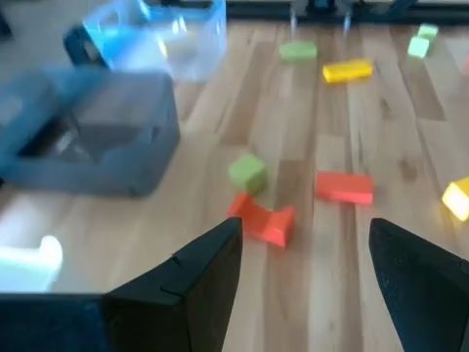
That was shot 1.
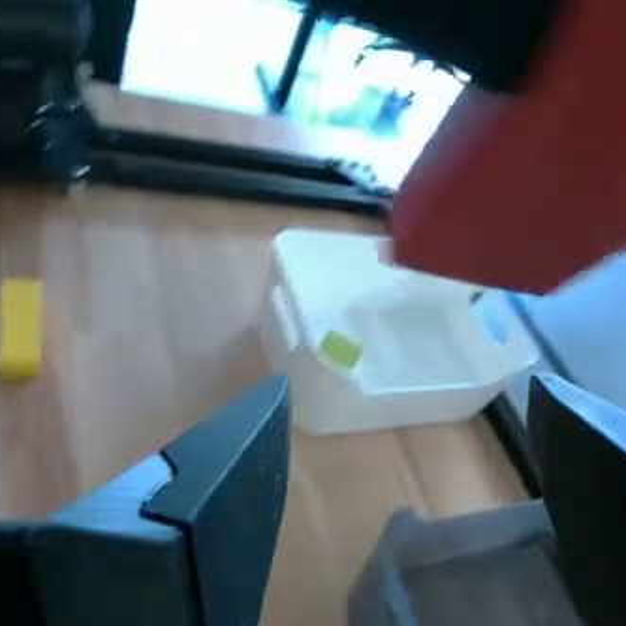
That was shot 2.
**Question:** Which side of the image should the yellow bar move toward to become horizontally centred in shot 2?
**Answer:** right

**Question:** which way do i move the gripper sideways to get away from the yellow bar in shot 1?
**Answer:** left

